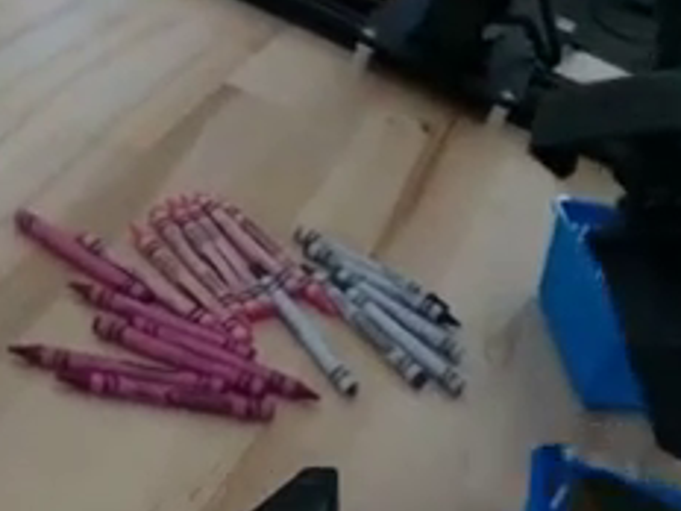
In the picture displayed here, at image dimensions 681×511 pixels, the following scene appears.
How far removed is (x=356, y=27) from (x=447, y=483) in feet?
1.31

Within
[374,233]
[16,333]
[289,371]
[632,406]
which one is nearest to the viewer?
[16,333]

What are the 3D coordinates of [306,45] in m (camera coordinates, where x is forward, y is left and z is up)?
(0.700, 0.023, 0.148)

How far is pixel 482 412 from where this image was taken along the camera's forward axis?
456 millimetres

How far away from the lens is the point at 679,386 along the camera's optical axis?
1.046 ft

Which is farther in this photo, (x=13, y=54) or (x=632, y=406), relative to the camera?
(x=13, y=54)

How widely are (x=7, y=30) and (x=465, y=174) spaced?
296 mm

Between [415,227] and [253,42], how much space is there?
0.20m

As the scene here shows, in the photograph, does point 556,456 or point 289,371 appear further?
point 289,371

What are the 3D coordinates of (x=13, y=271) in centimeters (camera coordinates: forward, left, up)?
(43.9, 14.8, -0.8)

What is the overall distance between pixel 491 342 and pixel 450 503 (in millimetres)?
119

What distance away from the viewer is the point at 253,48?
677mm

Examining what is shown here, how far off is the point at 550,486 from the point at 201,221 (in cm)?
23.1

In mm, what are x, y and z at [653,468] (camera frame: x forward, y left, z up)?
(461, -156, -106)

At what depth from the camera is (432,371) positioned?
1.521ft

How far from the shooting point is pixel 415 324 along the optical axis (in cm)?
48.5

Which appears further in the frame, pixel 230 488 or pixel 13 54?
pixel 13 54

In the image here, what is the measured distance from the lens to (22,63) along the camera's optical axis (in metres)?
0.58

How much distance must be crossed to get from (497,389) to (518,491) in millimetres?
65

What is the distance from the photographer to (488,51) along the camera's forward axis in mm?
698

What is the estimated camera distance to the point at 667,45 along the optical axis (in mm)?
353

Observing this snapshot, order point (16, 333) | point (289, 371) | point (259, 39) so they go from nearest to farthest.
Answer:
point (16, 333)
point (289, 371)
point (259, 39)

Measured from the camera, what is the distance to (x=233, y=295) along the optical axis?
1.511 ft
